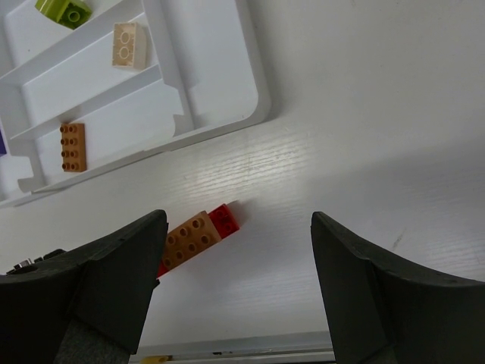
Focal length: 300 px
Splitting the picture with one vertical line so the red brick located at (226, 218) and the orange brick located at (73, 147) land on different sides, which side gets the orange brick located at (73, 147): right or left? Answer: Left
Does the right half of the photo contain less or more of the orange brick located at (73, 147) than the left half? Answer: Less
